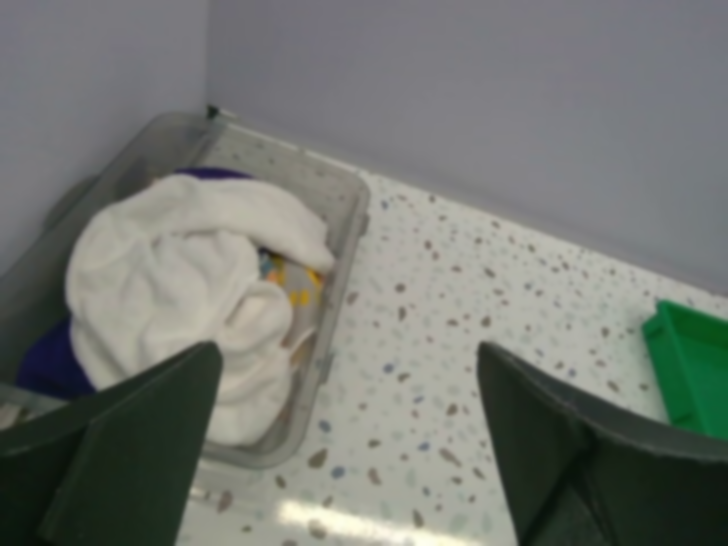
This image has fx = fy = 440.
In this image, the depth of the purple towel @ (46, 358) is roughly 42.0 cm.
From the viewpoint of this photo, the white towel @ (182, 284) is 44.8 cm away.
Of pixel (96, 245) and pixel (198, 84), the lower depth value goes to pixel (96, 245).
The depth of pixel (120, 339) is 42.4 cm.
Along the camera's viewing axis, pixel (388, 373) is 56.4 cm out.
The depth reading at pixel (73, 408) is 8.9 cm.
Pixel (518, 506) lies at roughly 10.9 cm from the camera.
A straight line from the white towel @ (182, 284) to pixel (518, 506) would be 41.2 cm long.
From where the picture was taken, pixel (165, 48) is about 57.3 cm away.
